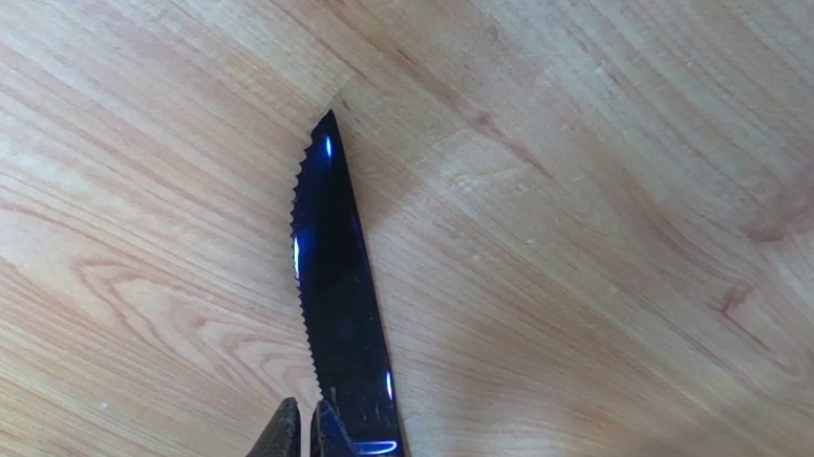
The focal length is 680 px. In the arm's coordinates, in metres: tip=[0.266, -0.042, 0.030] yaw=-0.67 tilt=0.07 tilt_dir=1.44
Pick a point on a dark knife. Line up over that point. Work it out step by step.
Dark knife: at (338, 301)
Where the gripper would land: (310, 336)
Gap right in the picture ≈ 0.006 m
Gap up in the picture ≈ 0.013 m
Picture right, in the arm's axes = (cos(yaw), sin(yaw)) = (cos(-0.67), sin(-0.67)) = (0.784, -0.621)
Picture up, in the arm's axes = (-sin(yaw), cos(yaw)) = (0.621, 0.784)
Move = gap right × picture right + gap up × picture up = 0.006 × (0.784, -0.621) + 0.013 × (0.621, 0.784) = (0.013, 0.006) m
Goal = tip + move = (0.266, -0.042) + (0.013, 0.006) = (0.279, -0.036) m
Length of the move = √(0.013² + 0.006²) = 0.014 m
Lined up before moving (within 0.02 m)? 0.014 < 0.02, so yes
